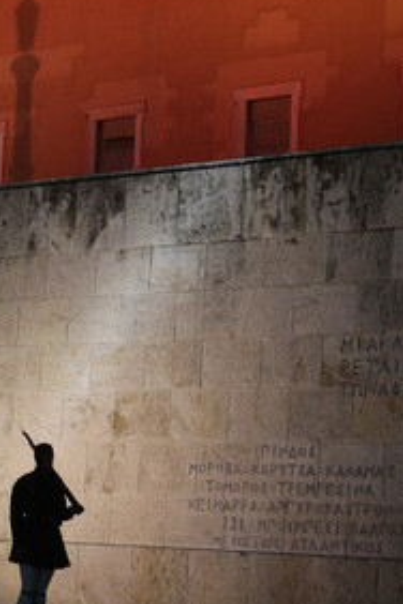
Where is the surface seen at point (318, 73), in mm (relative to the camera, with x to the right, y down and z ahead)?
(1586, -3092, 25564)

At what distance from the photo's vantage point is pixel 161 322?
66.8 feet

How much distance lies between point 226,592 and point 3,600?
10.2 feet

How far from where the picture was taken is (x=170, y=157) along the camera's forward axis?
26.8m

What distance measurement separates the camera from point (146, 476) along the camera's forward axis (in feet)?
66.2

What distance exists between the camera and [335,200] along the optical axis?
62.9ft

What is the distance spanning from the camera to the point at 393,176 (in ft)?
61.8

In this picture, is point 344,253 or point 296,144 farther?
point 296,144

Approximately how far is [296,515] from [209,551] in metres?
1.10

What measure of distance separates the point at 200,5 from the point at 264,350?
28.4 feet

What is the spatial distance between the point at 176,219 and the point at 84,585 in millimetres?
4027

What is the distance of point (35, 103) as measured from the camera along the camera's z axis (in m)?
28.4

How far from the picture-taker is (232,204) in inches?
786

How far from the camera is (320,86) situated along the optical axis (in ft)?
83.8

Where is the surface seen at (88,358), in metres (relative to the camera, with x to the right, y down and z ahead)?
(-1.24, 0.63, 20.93)

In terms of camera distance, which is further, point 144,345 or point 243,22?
point 243,22

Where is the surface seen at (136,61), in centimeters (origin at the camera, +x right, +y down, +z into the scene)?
(-94, -351, 2731)

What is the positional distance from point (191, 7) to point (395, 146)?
8.61 metres

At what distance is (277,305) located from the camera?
19459 millimetres

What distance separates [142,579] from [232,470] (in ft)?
5.05
